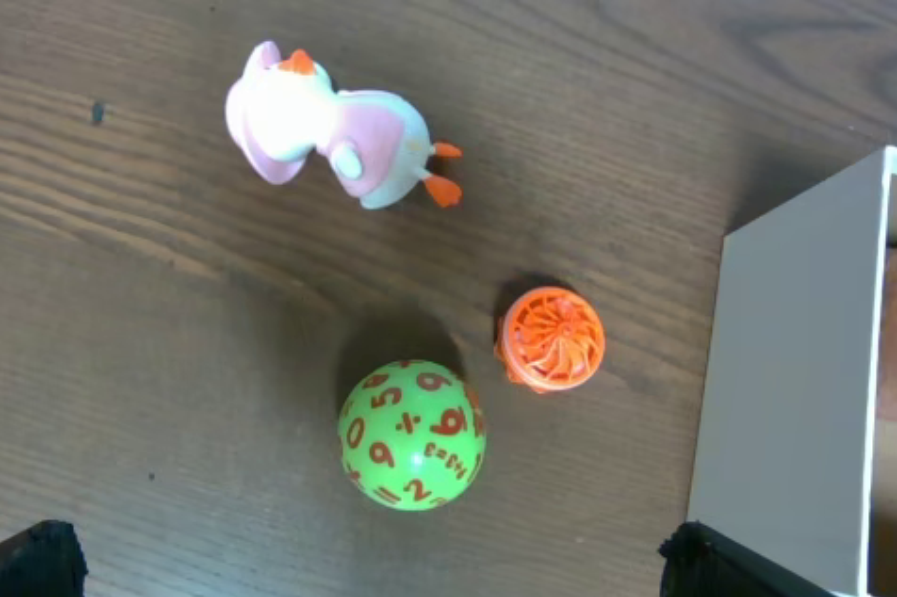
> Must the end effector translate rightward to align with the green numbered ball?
Yes.
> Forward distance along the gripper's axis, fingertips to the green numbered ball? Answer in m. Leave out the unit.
0.134
